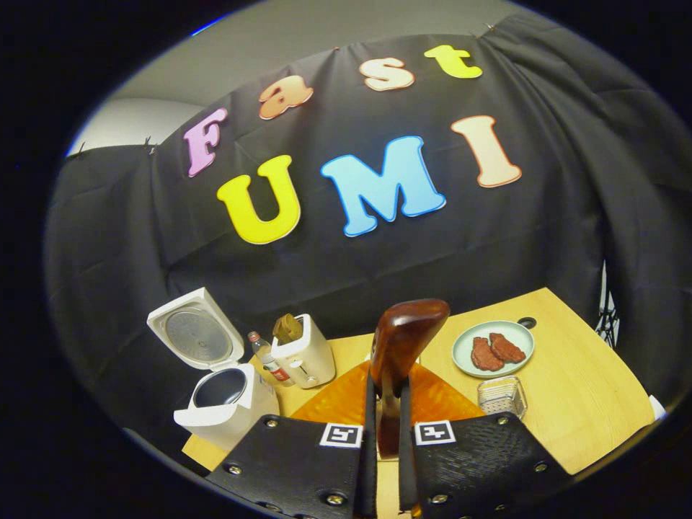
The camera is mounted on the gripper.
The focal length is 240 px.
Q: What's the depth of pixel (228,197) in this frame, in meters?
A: The distance from the camera to pixel (228,197) is 0.728 m.
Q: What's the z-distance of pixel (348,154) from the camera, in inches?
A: From the viewpoint of this photo, pixel (348,154) is 25.5 in away.
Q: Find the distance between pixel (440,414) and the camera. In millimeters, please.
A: Pixel (440,414) is at a depth of 70 mm.
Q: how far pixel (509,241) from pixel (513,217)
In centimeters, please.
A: From pixel (509,241) to pixel (513,217) it is 9.1 cm.
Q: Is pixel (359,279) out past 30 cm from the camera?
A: yep
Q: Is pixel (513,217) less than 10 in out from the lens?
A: nope
